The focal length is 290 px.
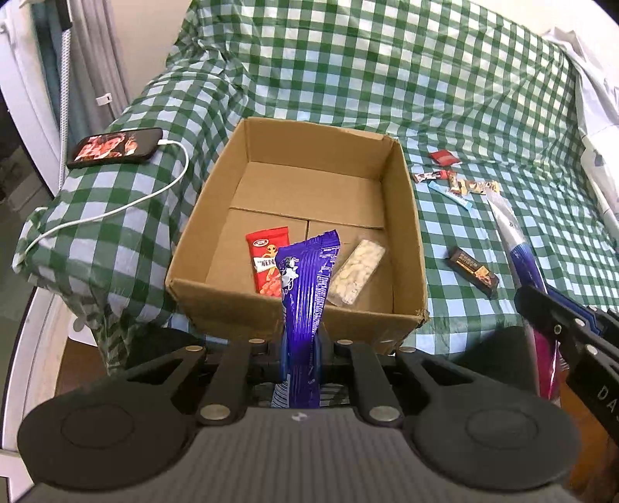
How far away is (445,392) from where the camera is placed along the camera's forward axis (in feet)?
0.206

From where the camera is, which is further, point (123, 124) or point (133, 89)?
point (133, 89)

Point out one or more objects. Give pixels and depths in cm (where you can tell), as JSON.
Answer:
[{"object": "phone", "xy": [116, 147], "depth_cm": 34.2}, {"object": "purple snack packet", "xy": [306, 286], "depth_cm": 14.2}, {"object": "red snack packet", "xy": [267, 267]}, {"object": "dark chocolate bar", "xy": [472, 271], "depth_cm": 43.5}, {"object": "open cardboard box", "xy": [404, 216], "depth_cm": 38.8}]

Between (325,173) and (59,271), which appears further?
(325,173)

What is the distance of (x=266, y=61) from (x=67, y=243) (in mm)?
628

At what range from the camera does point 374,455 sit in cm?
4.5

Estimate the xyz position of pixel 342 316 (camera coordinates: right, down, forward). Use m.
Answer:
(0.041, 0.058, 0.280)

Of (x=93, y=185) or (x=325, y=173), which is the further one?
(x=325, y=173)

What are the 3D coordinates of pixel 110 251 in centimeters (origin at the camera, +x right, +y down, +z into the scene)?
(-22.2, -0.8, 28.1)

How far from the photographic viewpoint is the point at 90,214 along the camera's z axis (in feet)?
0.930

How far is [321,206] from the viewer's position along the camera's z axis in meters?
0.487

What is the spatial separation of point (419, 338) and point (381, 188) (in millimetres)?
286

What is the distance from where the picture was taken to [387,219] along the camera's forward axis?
1.531ft

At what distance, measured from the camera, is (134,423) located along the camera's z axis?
4.8 cm

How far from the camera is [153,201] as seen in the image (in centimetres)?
35.0

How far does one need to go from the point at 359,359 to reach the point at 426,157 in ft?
2.255

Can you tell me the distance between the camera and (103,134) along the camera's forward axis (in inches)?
14.24

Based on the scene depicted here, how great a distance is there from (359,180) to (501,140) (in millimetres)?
566
